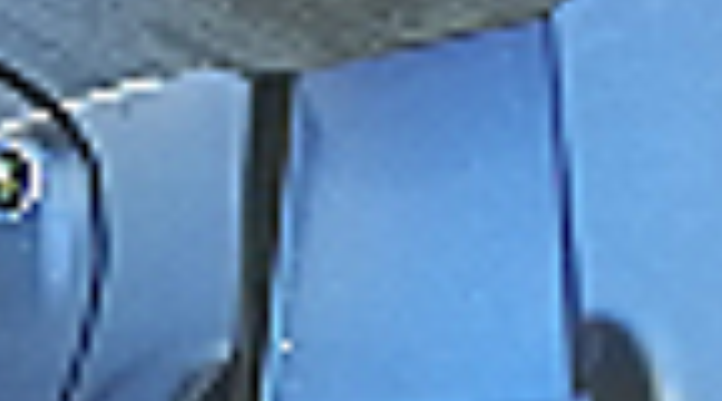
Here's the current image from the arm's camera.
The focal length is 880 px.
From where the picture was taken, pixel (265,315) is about 50.1 cm away.
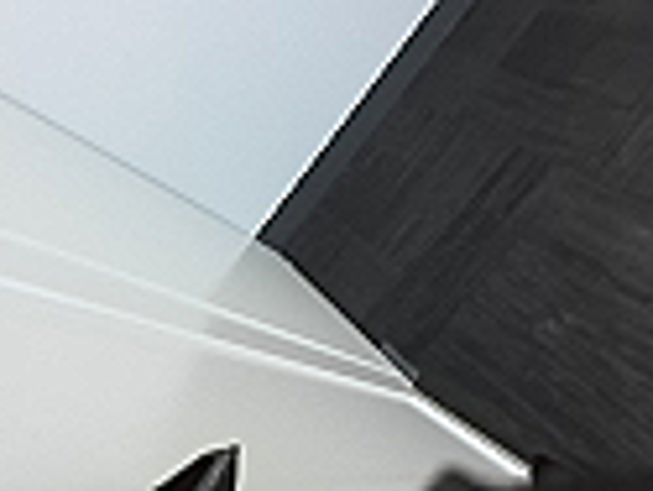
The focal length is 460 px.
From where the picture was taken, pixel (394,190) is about 116.4 cm away.
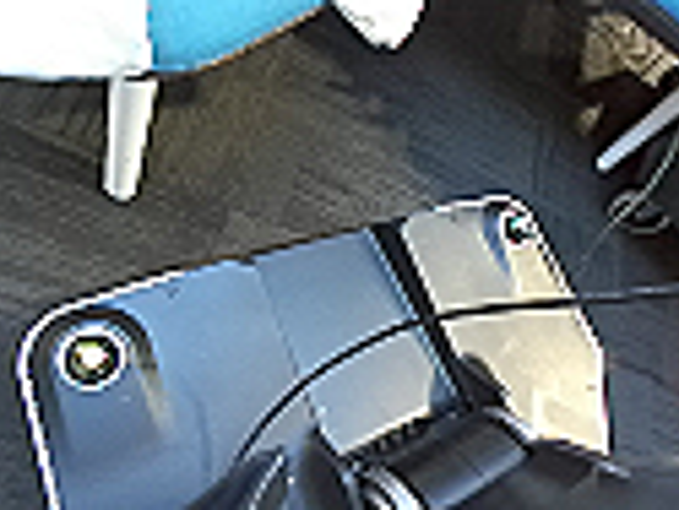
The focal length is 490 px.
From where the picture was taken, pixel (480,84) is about 116.4 cm away.
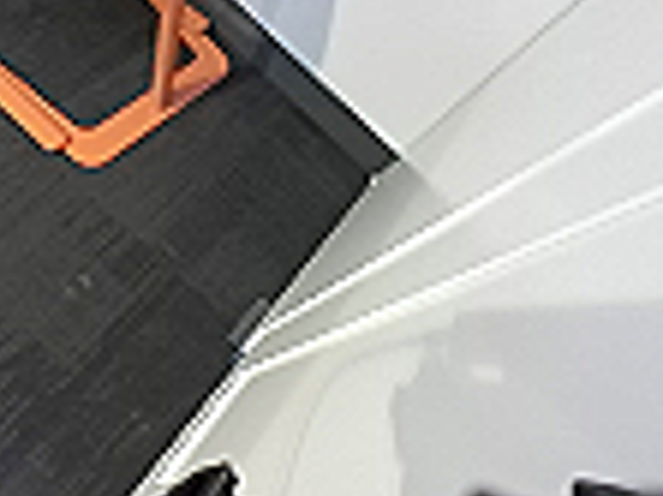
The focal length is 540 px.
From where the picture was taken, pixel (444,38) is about 94.6 cm away.
